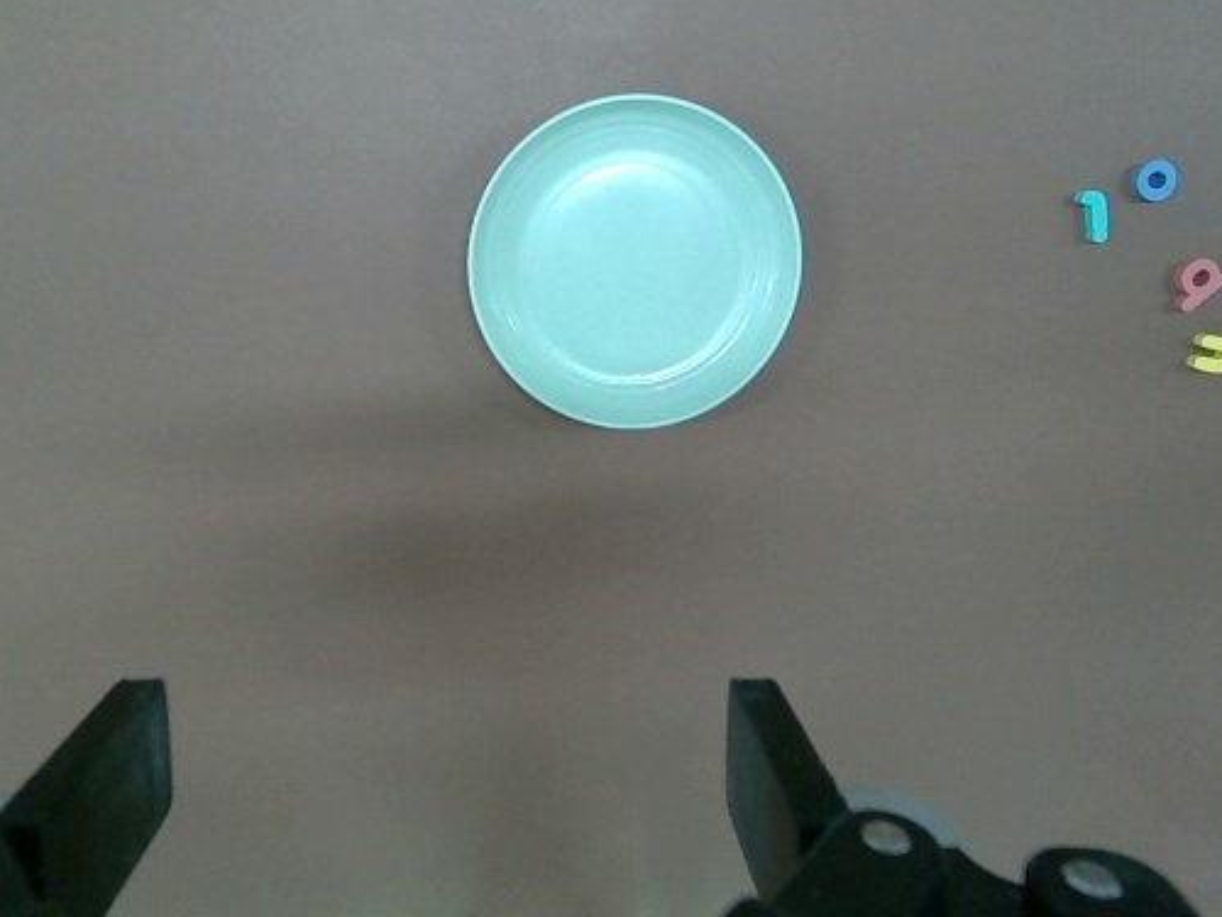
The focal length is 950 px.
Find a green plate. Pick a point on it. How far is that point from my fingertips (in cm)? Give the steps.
Where the fingertips would meet: at (451, 699), depth ≈ 16.4 cm
Green plate: at (636, 238), depth ≈ 57.5 cm
Forward = object depth - fingertip depth = 57.5 - 16.4 = 41.1 cm
Right of the fingertips ≈ 8.6 cm
Down from the fingertips ≈ -12.4 cm
Straight-line distance = sqrt(forward^2 + right^2 + down^2) = sqrt(41.1^2 + 8.6^2 + (-12.4)^2) = 43.8 cm
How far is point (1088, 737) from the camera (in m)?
0.642
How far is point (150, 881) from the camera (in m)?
0.641
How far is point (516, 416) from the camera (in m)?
0.597
